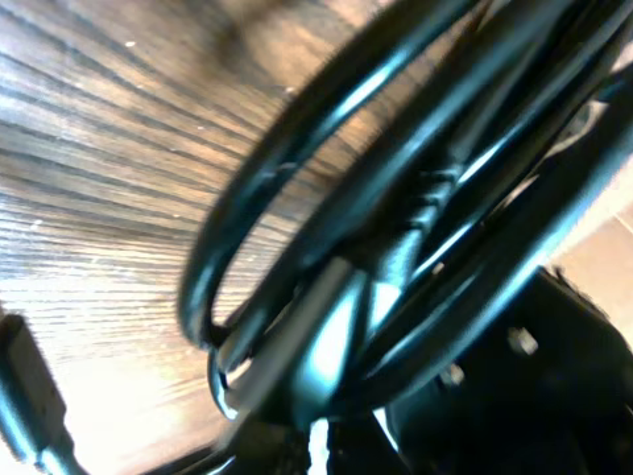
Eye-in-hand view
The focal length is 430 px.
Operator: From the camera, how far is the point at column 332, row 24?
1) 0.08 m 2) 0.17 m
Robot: 1) 0.08 m
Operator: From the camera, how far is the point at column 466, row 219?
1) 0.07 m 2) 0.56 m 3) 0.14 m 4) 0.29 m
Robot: 1) 0.07 m
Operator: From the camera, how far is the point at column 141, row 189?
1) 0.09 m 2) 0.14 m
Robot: 1) 0.09 m
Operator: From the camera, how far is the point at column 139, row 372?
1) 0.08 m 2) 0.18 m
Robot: 2) 0.18 m
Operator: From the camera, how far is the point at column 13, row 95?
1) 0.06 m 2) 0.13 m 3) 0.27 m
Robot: 1) 0.06 m
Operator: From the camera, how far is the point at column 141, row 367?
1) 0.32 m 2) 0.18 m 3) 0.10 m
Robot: 2) 0.18 m
